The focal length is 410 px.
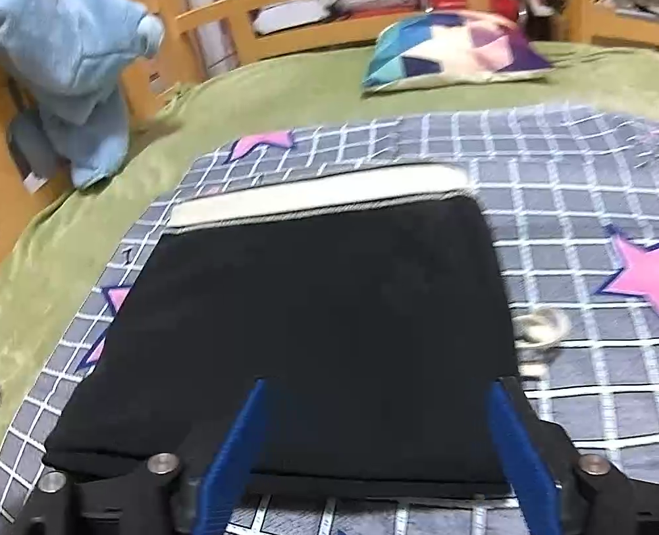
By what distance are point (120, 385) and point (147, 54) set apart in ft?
2.248

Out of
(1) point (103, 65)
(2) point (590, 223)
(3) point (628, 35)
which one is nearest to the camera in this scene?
(2) point (590, 223)

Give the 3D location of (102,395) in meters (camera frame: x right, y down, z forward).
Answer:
(-0.167, 0.089, 0.251)

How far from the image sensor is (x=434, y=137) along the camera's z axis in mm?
514

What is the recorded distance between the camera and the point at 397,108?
0.638 metres

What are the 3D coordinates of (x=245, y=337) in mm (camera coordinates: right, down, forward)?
(-56, 46, 264)

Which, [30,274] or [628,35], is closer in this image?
[30,274]

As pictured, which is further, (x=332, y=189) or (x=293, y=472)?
(x=332, y=189)

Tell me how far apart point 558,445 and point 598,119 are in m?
0.557

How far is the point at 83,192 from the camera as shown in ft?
2.278

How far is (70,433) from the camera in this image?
22.6cm

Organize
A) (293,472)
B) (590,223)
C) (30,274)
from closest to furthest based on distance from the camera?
1. (293,472)
2. (590,223)
3. (30,274)

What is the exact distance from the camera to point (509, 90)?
62.2 cm

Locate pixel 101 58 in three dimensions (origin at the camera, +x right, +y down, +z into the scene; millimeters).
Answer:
(-434, -383, 592)

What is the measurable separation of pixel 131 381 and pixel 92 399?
0.124ft

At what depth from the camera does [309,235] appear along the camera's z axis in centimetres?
31.9

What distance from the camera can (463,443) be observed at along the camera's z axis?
18.0 cm

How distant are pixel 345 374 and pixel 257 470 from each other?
0.073 metres

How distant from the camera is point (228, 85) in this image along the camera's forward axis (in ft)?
3.225

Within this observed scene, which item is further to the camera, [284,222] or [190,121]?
[190,121]

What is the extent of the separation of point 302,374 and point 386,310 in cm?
6.5

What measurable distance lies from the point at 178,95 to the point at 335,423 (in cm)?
113.3

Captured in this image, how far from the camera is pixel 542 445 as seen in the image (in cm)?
7.2
